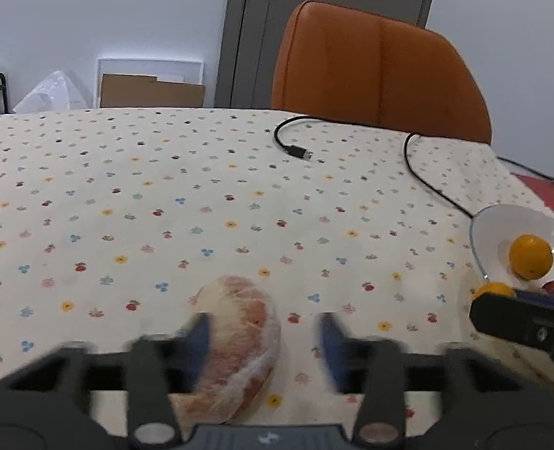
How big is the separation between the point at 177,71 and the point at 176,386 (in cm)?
160.5

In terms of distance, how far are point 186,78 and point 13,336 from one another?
1.53m

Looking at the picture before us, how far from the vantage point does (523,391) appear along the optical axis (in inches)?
2.51

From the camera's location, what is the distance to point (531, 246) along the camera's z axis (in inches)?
10.01

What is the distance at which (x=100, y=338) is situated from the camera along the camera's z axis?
0.17 meters

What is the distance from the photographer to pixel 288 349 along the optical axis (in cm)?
19.1

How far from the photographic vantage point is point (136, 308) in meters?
0.19

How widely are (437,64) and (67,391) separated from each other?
2.465 feet

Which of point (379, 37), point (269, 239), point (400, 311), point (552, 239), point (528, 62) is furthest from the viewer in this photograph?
point (528, 62)

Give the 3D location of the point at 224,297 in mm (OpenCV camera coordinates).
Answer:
(-26, 36, 188)

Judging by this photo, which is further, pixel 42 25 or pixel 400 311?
pixel 42 25

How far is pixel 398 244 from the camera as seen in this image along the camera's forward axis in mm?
282

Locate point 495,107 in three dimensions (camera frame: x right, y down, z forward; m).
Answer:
(0.761, -0.410, 1.130)

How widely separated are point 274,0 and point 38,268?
1.52m

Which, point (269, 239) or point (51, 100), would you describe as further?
point (51, 100)

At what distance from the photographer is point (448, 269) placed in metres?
0.27

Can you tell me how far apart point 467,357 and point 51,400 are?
0.324 ft

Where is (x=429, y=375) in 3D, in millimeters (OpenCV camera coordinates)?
(40, 39, 90)

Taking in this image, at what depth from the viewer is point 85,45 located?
135.0 cm

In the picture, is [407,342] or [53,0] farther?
[53,0]

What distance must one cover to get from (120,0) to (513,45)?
1492mm

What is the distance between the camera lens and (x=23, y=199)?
9.87 inches

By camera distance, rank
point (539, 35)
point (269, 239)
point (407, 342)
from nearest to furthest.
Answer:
point (407, 342), point (269, 239), point (539, 35)
